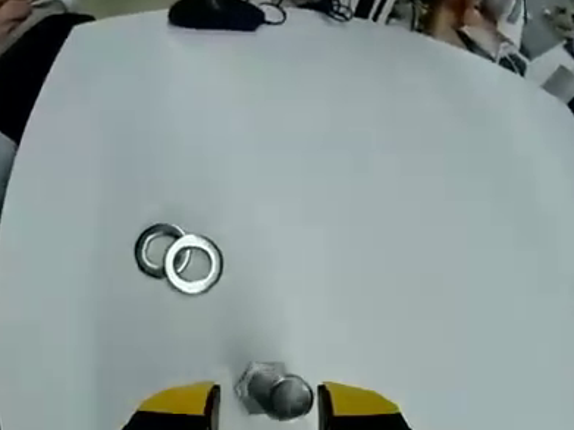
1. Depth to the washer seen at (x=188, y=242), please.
Approximately 19.4 centimetres
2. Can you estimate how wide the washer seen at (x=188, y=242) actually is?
Approximately 3.7 centimetres
